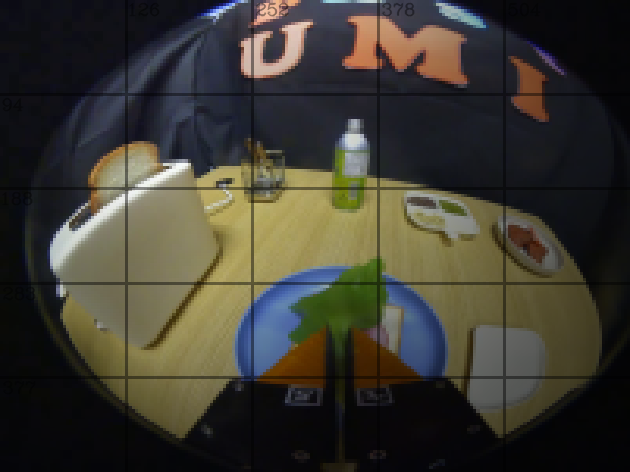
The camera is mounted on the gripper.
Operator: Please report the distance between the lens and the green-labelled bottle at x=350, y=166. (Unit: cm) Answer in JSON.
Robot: {"estimate_cm": 36}
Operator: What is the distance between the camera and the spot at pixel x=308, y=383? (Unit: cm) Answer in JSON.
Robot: {"estimate_cm": 7}
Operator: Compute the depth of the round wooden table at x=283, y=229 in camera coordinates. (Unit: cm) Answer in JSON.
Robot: {"estimate_cm": 37}
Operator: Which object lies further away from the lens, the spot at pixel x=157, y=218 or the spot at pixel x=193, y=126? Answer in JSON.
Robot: {"estimate": "spot at pixel x=193, y=126"}
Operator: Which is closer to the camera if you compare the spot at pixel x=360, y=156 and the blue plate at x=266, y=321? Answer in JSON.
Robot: {"estimate": "blue plate at x=266, y=321"}
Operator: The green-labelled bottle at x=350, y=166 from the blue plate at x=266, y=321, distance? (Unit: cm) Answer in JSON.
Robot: {"estimate_cm": 31}
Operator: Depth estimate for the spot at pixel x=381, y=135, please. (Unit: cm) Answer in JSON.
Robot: {"estimate_cm": 56}
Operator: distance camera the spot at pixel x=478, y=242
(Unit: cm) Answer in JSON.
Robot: {"estimate_cm": 33}
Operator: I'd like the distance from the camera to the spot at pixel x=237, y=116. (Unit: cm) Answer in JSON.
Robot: {"estimate_cm": 70}
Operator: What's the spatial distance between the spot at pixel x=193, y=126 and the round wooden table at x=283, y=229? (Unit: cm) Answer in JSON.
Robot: {"estimate_cm": 77}
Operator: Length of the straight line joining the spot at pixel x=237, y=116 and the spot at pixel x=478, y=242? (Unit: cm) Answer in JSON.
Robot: {"estimate_cm": 93}
